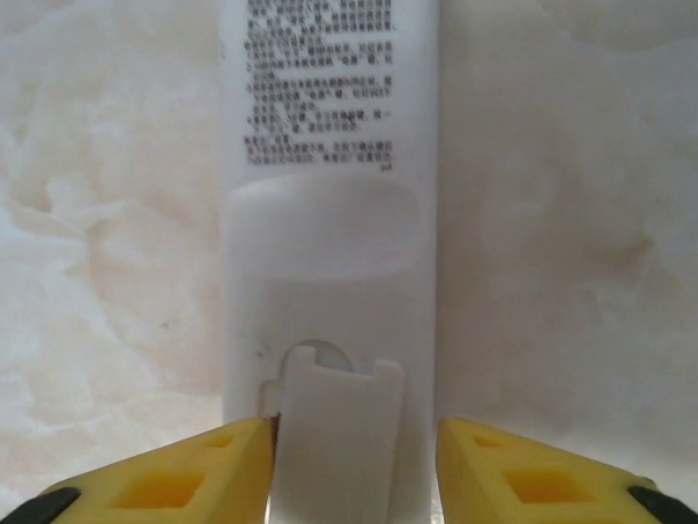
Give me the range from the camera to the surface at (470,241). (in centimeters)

~10.9 cm

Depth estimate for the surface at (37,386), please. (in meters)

~0.128 m

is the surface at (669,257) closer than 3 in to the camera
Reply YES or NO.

NO

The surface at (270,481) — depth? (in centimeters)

~9.4 cm

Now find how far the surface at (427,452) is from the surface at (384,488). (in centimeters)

~1.2 cm

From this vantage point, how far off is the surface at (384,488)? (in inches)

~3.6 in

